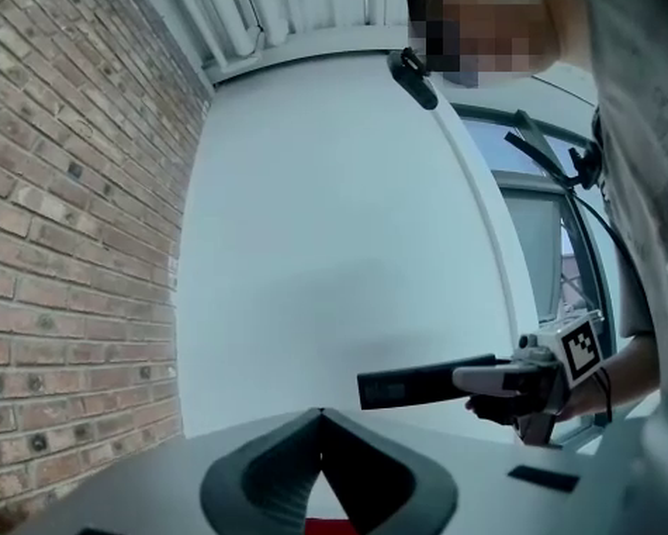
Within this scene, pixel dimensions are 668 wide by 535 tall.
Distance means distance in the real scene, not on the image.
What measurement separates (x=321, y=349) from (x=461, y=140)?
930 mm

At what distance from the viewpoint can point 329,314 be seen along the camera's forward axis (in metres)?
0.568

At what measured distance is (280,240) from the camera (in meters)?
0.653

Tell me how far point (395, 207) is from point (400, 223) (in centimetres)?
5.6

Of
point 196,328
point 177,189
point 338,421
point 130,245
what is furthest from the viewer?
point 177,189

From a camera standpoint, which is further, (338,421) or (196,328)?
(196,328)

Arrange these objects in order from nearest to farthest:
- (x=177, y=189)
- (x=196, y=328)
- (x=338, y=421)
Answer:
(x=338, y=421) → (x=196, y=328) → (x=177, y=189)

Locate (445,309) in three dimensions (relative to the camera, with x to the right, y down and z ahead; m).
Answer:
(0.311, 0.108, 0.554)

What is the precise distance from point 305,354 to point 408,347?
0.277 meters

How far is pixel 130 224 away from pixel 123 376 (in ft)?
1.384

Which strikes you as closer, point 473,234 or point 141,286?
point 141,286

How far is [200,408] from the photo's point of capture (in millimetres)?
494

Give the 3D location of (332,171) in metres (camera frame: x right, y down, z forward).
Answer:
(-0.002, -0.336, 0.727)

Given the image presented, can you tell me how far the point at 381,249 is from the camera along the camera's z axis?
620 millimetres

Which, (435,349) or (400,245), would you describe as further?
(400,245)

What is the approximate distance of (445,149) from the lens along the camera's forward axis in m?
0.741

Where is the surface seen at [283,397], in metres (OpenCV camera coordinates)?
(-0.135, 0.352, 0.500)

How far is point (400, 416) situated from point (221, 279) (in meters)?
0.663

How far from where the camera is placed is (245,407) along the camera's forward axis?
1.619ft

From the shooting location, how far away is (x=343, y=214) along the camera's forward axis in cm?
66.6

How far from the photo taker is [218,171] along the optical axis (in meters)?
0.782

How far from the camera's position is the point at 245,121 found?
878 millimetres

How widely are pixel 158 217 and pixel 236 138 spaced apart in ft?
1.640
